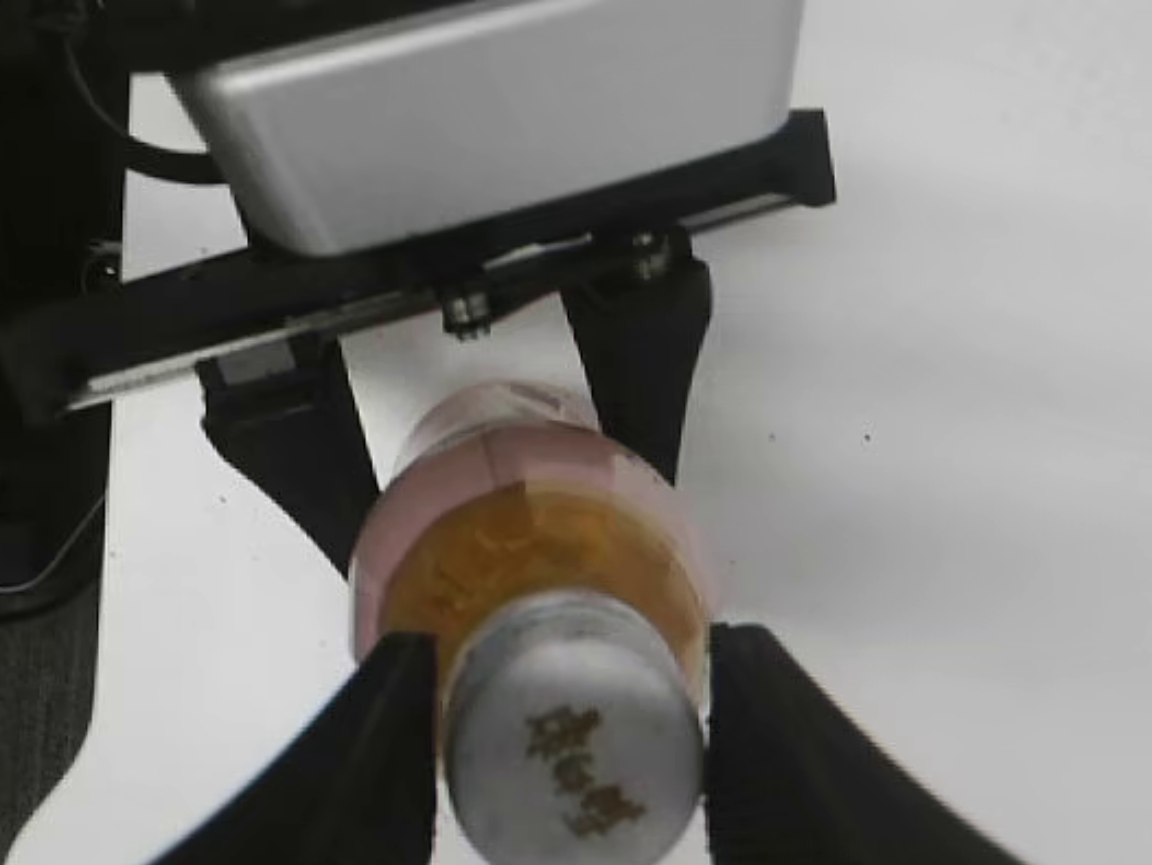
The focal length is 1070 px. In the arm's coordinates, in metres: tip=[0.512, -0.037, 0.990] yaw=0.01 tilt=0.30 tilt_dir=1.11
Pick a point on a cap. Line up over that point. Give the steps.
Cap: at (574, 743)
Going straight down, the gripper lands at: (575, 710)
Error right in the picture ~ -0.001 m
Error up in the picture ~ 0.000 m
Picture right, in the arm's axes = (cos(yaw), sin(yaw)) = (cos(0.01), sin(0.01)) = (1.000, 0.010)
Picture up, in the arm's axes = (-sin(yaw), cos(yaw)) = (-0.010, 1.000)
Move = error right * picture right + error up * picture up = -0.001 * (1.000, 0.010) + 0.000 * (-0.010, 1.000) = (-0.001, 0.000) m
New position = tip + move = (0.512, -0.037) + (-0.001, 0.000) = (0.511, -0.037) m
Length of the move = sqrt((-0.001)**2 + 0.000**2) = 0.001 m
Lined up before moving (within 0.02 m)? 0.001 < 0.02, so yes
